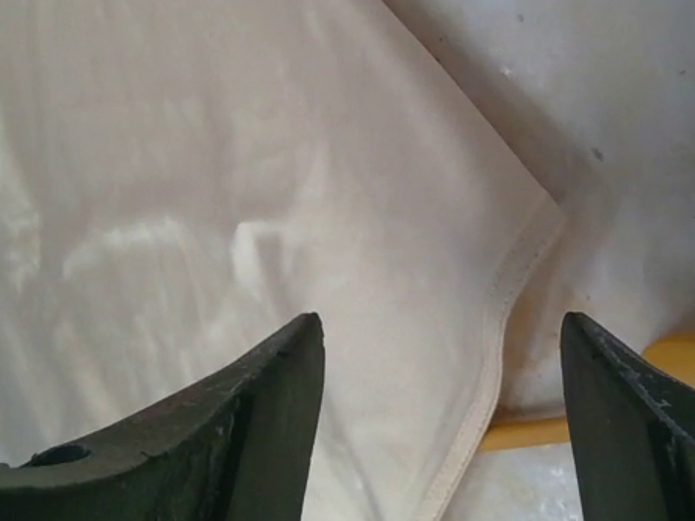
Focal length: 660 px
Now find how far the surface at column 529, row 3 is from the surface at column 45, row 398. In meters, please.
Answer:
0.422
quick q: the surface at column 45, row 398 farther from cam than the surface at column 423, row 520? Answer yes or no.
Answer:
yes
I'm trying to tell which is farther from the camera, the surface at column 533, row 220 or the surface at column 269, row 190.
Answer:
surface at column 269, row 190
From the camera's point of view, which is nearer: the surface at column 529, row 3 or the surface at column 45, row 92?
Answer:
surface at column 529, row 3
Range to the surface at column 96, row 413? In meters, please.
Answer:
0.415
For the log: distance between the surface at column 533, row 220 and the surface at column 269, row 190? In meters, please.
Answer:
0.101
